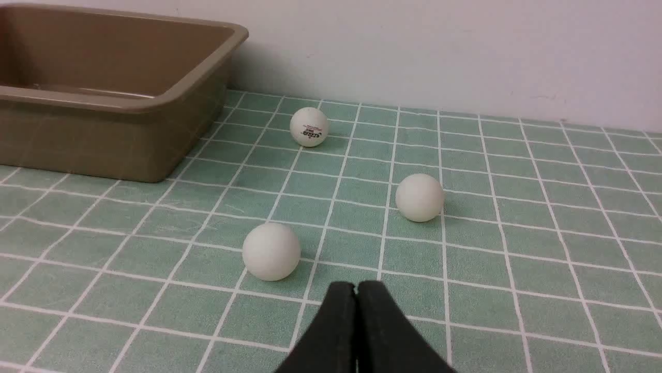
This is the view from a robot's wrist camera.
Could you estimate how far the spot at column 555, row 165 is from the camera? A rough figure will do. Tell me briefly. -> Close to 49 centimeters.
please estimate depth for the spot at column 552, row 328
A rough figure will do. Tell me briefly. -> Around 32 centimeters.
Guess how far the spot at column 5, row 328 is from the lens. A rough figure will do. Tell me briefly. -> About 29 centimeters from the camera.
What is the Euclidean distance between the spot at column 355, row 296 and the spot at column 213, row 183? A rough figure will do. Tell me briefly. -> Straight line: 35 centimeters.
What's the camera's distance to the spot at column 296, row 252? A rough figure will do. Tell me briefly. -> The depth is 33 centimeters.
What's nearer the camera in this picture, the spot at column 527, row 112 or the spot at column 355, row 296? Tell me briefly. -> Pretty sure it's the spot at column 355, row 296.
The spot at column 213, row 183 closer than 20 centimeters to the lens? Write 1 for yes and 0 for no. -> 0
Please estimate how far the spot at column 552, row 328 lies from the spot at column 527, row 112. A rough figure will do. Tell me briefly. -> Somewhere around 34 centimeters.
